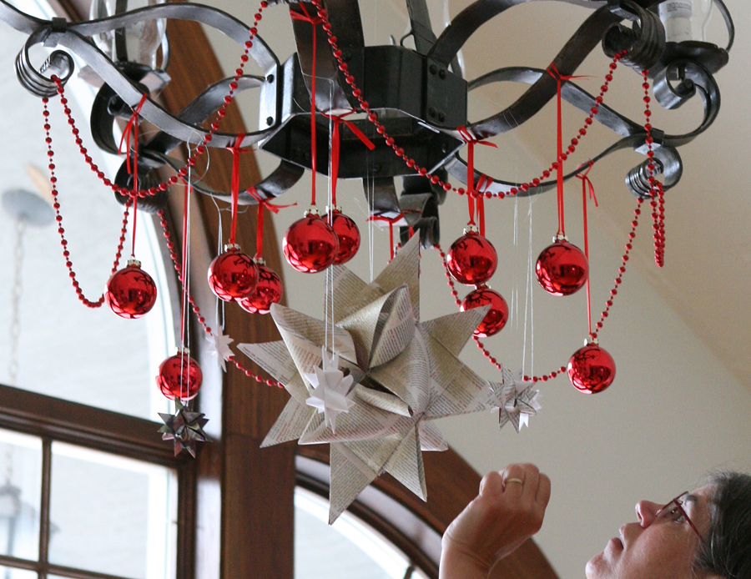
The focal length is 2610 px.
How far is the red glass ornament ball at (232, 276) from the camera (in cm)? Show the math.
Edge pixels: (214, 258), (251, 294)
Actual span ≈ 5.9 cm
Span in the image = sqrt((251 - 214)^2 + (294 - 258)^2) = 52 px
Distance from the camera = focal length * actual span / span in the image = 2610 * 5.9 / 52 = 296.1 cm
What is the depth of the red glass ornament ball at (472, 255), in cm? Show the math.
Edge pixels: (471, 231), (471, 285)
Actual span ≈ 6.5 cm
Span in the image = 285 - 231 = 54 px
Distance from the camera = focal length * actual span / span in the image = 2610 * 6.5 / 54 = 314.2 cm
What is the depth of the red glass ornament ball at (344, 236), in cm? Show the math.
Edge pixels: (336, 208), (337, 264)
Actual span ≈ 6.7 cm
Span in the image = sqrt((337 - 336)^2 + (264 - 208)^2) = 56 px
Distance from the camera = focal length * actual span / span in the image = 2610 * 6.7 / 56 = 312.3 cm
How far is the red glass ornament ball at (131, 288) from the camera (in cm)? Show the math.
Edge pixels: (115, 272), (146, 313)
Actual span ≈ 6.1 cm
Span in the image = sqrt((146 - 115)^2 + (313 - 272)^2) = 51 px
Distance from the camera = focal length * actual span / span in the image = 2610 * 6.1 / 51 = 312.2 cm
